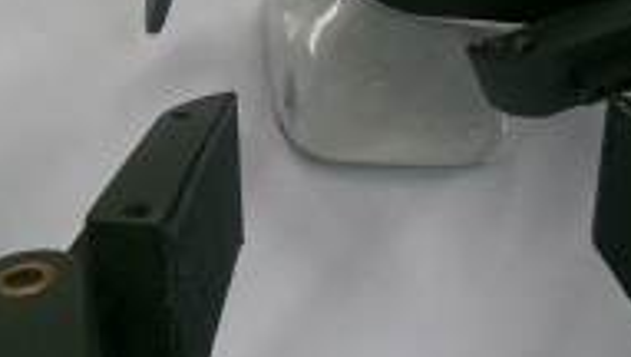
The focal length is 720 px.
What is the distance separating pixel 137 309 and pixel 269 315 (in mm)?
97

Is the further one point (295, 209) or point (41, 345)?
point (295, 209)

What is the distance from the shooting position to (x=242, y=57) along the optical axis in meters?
0.20

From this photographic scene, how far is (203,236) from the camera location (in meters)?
0.09

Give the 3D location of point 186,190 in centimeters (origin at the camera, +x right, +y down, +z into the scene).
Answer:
(-1.4, 0.1, 8.0)

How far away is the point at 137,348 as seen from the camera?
75mm

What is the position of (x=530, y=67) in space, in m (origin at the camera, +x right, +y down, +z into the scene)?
(0.041, -0.021, 0.134)

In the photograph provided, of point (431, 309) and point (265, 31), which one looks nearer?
point (431, 309)

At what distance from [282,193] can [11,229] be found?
0.207 ft

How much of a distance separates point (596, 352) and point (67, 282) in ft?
0.50

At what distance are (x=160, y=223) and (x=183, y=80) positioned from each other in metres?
0.13

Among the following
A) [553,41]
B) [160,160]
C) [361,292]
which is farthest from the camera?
[361,292]

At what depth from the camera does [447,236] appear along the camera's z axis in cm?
18.8

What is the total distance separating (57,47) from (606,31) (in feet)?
0.45

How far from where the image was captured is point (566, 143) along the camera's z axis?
0.21 metres

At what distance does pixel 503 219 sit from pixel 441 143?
0.03 meters

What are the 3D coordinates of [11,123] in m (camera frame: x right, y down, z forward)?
(-0.074, -0.013, 0.177)

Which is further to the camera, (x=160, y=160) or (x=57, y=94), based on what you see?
(x=57, y=94)

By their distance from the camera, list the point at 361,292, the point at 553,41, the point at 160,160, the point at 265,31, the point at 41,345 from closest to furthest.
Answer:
the point at 41,345 < the point at 160,160 < the point at 553,41 < the point at 361,292 < the point at 265,31

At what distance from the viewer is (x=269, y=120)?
0.19 meters

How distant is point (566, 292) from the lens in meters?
0.19

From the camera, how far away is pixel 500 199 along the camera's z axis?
0.20m

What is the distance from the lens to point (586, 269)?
19.2 centimetres
